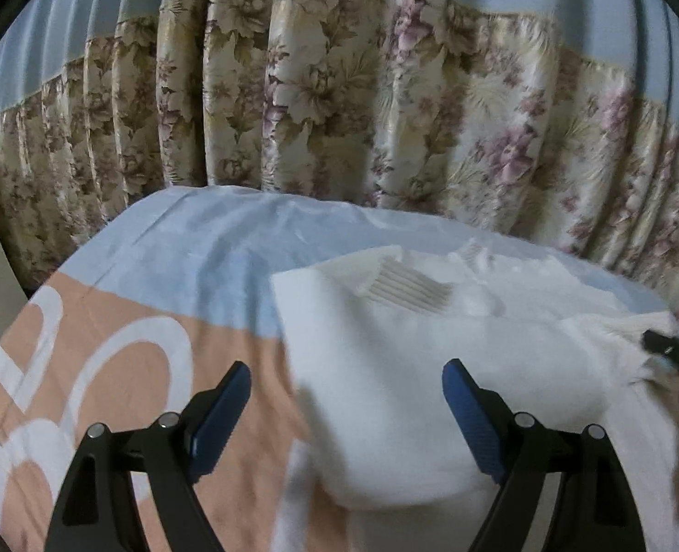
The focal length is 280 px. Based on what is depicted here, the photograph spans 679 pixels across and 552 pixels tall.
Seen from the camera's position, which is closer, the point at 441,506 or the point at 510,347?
the point at 441,506

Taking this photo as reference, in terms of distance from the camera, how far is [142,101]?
0.471 metres

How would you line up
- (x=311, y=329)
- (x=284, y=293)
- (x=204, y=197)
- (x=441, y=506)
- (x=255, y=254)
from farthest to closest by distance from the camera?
(x=204, y=197), (x=255, y=254), (x=284, y=293), (x=311, y=329), (x=441, y=506)

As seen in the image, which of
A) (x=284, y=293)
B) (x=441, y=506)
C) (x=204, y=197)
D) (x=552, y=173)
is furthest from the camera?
(x=552, y=173)

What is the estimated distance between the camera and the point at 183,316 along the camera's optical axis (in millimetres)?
191

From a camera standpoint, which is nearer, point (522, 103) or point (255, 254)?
point (255, 254)

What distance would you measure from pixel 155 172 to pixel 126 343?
64.3 centimetres

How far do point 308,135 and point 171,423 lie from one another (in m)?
0.514

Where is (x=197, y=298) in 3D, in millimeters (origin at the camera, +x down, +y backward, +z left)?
(17, -207, 115)

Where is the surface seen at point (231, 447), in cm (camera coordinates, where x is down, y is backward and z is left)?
(9.2, -12.4, 5.9)

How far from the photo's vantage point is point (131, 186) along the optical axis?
0.563 meters

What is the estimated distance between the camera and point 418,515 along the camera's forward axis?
100mm

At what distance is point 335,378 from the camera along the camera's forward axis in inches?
5.89

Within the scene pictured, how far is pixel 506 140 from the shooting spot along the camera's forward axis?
0.396 meters

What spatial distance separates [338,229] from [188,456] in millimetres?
273

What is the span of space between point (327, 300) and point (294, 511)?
13.3 cm

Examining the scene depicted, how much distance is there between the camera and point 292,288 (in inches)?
8.13

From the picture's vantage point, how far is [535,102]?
12.67 inches

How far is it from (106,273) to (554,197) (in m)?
0.775

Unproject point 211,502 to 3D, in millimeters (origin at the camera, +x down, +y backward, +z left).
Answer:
(112, -97, 65)

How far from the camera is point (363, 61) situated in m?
0.448

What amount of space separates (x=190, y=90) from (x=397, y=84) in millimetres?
412

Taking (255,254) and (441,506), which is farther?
(255,254)
